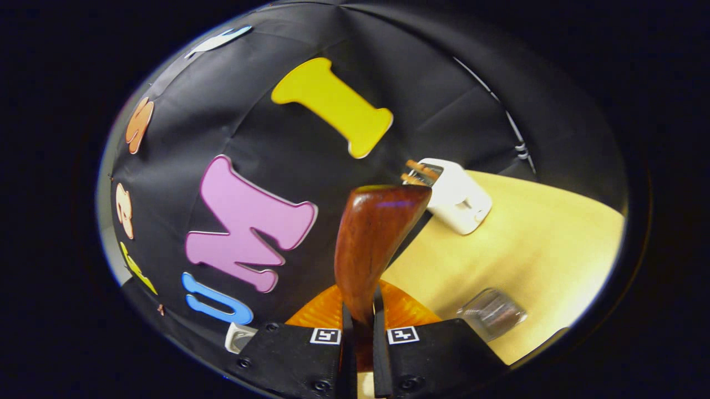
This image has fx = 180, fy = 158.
1. Report the depth value at the toaster at pixel (457, 197).
13.4 inches
2. The surface at (344, 173) and the surface at (302, 128): which of them is farther from the lens?
the surface at (344, 173)
3. Which one's nearer, the surface at (421, 113) or the surface at (389, 269)?
the surface at (421, 113)
4. How far does the surface at (324, 189) lie from the point of view of this shot?
17.2 inches
5. For this image, determine the depth of the surface at (345, 152).
16.8 inches
6. In this picture, how far from the camera is the surface at (296, 279)?
19.2 inches
